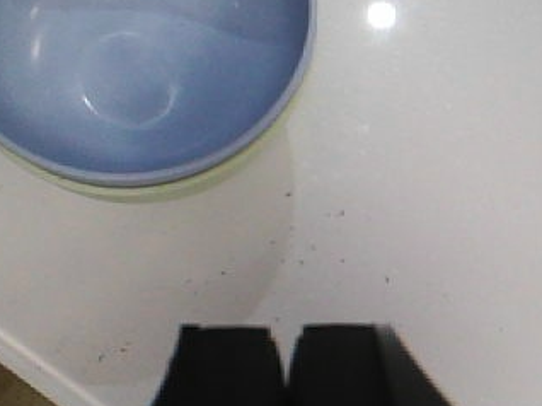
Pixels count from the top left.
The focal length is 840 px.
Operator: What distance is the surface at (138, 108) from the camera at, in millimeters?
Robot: 348 millimeters
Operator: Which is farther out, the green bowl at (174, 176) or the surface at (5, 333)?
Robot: The surface at (5, 333)
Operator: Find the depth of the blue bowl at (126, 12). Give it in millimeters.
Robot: 357 millimeters
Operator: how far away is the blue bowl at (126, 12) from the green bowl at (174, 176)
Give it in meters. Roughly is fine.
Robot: 0.11 meters
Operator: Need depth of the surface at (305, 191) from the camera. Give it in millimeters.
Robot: 351 millimeters
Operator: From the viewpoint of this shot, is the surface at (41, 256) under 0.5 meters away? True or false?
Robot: True
